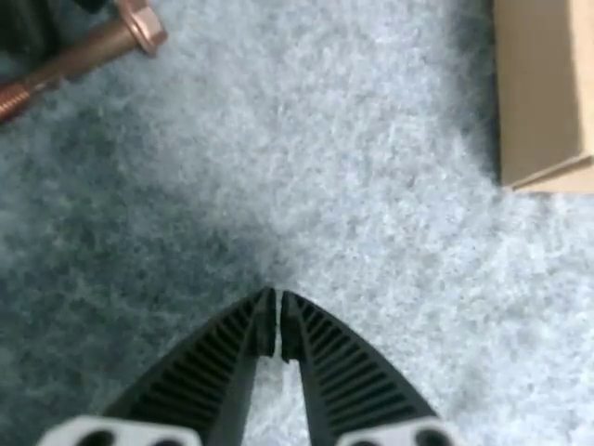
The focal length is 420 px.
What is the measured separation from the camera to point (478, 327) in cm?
13.4

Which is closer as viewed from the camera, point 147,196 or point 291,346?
point 291,346

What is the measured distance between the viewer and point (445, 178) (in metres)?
0.140

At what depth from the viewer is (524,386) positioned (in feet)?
0.435

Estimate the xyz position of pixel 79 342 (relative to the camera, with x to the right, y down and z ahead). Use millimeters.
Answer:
(-69, 36, 127)

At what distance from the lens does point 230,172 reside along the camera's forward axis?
5.37 inches

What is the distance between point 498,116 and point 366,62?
0.049 m

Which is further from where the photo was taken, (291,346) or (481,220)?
(481,220)

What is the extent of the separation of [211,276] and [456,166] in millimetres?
88

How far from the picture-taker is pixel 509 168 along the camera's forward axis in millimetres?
136

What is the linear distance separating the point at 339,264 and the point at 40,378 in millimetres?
96

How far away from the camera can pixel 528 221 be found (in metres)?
0.140

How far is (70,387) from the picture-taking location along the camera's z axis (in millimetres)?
125

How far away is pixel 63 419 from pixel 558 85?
16.9 cm

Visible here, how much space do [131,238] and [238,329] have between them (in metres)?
0.051

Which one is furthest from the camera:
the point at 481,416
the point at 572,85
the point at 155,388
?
the point at 481,416

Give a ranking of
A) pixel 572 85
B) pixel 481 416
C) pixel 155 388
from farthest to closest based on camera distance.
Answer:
1. pixel 481 416
2. pixel 572 85
3. pixel 155 388

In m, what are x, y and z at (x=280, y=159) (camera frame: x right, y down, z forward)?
(-0.009, -0.021, 0.138)

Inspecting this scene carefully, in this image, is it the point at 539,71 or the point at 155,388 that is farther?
the point at 539,71

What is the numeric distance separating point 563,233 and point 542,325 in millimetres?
31

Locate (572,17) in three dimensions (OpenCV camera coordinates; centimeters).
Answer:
(6.7, -5.3, 10.6)

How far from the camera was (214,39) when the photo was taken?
0.142 metres

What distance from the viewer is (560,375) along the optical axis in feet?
0.438
